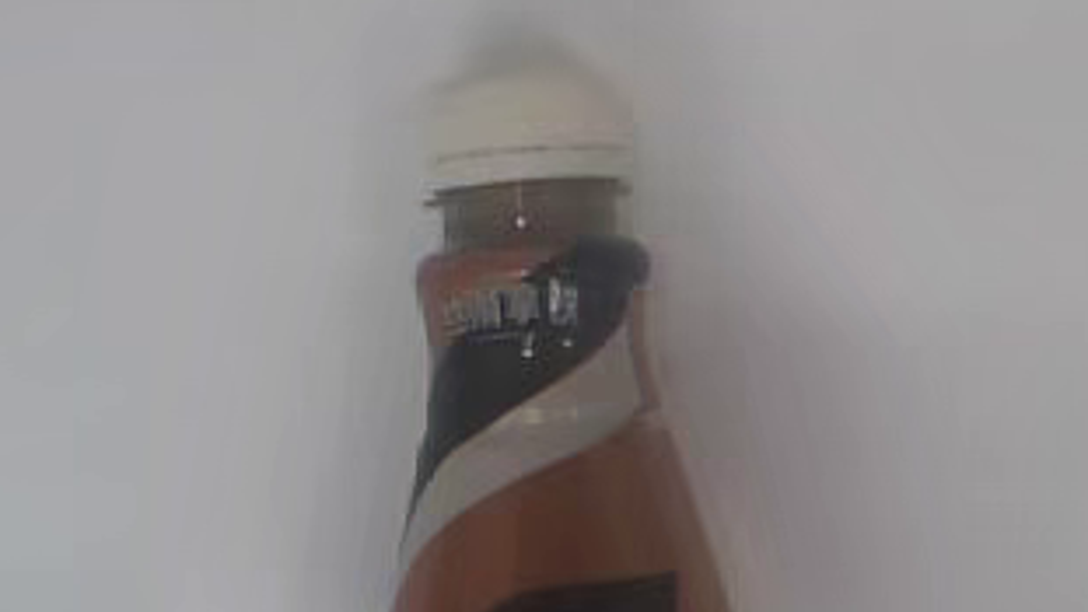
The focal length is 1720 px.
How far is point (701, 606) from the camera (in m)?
0.265
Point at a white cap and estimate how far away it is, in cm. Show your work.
Pixel: (533, 131)
Edge pixels: (427, 133), (632, 117)
Apparent size = sqrt((632 - 427)^2 + (133 - 117)^2) = 206 px
Actual size: about 3.3 cm
Distance from the camera = focal length * actual size / apparent size = 1720 * 3.3 / 206 = 27.6 cm
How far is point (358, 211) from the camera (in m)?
0.294
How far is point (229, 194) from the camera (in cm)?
29.4
